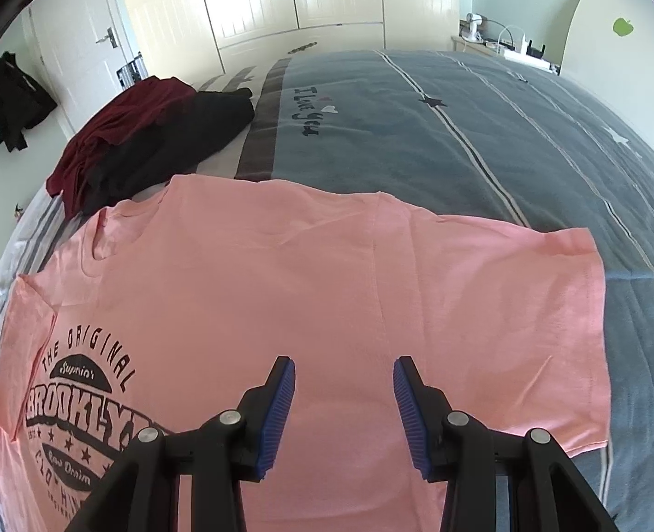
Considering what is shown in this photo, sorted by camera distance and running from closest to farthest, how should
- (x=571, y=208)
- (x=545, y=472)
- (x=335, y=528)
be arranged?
(x=545, y=472)
(x=335, y=528)
(x=571, y=208)

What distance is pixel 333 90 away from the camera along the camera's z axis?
0.39 m

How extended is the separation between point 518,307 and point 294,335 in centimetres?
13.8

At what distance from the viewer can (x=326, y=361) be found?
146 millimetres

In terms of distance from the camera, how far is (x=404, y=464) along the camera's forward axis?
0.11 metres

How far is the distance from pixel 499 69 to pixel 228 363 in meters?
0.77

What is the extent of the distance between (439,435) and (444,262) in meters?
0.13

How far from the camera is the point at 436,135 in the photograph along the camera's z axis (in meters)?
0.28

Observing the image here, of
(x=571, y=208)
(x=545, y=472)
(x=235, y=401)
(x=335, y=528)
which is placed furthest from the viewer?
(x=571, y=208)

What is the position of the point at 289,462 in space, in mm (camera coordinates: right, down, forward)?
(-19, 94, 114)

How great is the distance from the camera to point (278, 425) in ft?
0.27

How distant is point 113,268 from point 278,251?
0.559 feet

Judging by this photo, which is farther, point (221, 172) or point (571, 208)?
point (221, 172)

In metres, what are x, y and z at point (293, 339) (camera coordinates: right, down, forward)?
(-0.019, 0.041, 0.155)

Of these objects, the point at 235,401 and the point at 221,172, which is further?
the point at 221,172

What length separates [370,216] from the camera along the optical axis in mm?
205

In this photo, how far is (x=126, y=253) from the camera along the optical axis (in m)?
0.22

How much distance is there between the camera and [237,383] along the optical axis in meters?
0.14

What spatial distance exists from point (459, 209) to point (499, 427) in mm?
168

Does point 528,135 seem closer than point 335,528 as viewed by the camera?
No

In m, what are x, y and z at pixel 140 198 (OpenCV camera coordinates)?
(-0.218, -0.084, 0.278)

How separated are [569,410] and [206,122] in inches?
17.49

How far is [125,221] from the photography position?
0.25 metres
